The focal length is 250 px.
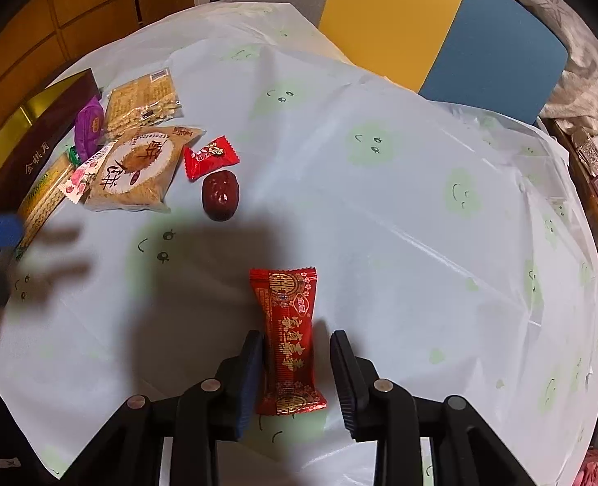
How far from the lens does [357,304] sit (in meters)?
0.142

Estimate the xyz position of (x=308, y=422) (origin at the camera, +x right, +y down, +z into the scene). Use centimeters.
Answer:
(0.6, 9.5, 10.9)

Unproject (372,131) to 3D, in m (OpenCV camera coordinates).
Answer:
(0.069, -0.106, 0.213)

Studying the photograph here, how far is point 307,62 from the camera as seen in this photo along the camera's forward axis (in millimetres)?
251

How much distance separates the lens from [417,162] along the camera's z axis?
0.204 metres

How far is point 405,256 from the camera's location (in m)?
0.160

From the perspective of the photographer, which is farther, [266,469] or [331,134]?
[331,134]

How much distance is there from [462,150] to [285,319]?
10.56 inches

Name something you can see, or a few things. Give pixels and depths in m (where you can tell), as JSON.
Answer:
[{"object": "dark box", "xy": [36, 148]}, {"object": "desk", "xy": [384, 214], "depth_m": 0.172}, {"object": "long red snack packet", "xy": [288, 345], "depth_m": 0.107}, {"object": "red date", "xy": [221, 195], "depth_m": 0.144}]

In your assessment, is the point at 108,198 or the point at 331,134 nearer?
the point at 108,198

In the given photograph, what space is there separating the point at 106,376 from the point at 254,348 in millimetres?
103

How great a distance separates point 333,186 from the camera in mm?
177

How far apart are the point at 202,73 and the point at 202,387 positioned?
1.012 feet

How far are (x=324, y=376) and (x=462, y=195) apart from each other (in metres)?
0.197

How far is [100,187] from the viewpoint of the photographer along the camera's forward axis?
0.132 m

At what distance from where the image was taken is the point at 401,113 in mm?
236

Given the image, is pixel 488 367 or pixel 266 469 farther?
pixel 488 367

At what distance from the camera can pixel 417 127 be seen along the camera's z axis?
231mm
